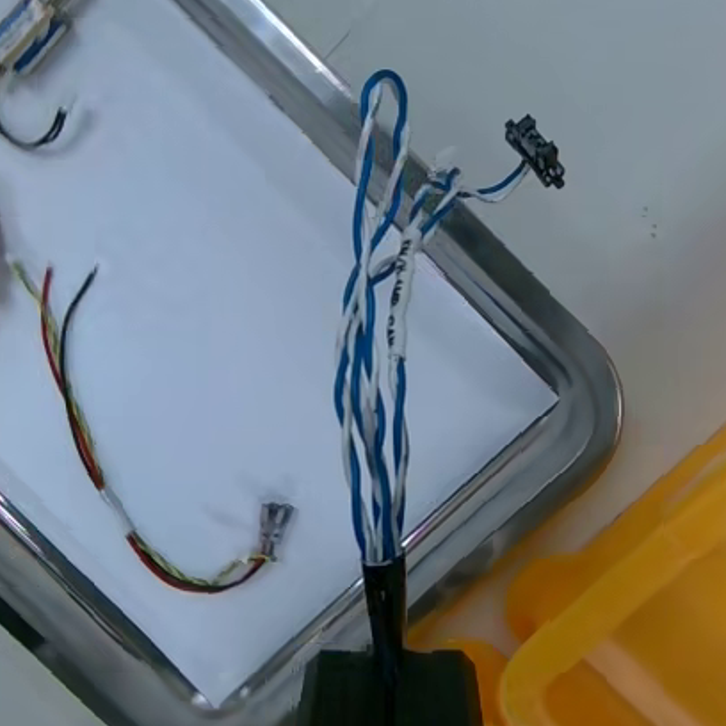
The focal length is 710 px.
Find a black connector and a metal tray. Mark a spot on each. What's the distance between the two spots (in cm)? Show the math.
Black connector: pixel (540, 155), depth ≈ 28.0 cm
Metal tray: pixel (20, 577), depth ≈ 29.9 cm
Offset across the image ≈ 28.1 cm
Depth offset = 29.9 - 28.0 = 1.9 cm
Distance = √(offset across the image² + depth offset²) = √(28.1² + 1.9²) = 28.2 cm
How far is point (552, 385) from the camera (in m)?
0.287
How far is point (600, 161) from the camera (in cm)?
27.9
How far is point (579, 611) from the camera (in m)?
0.236
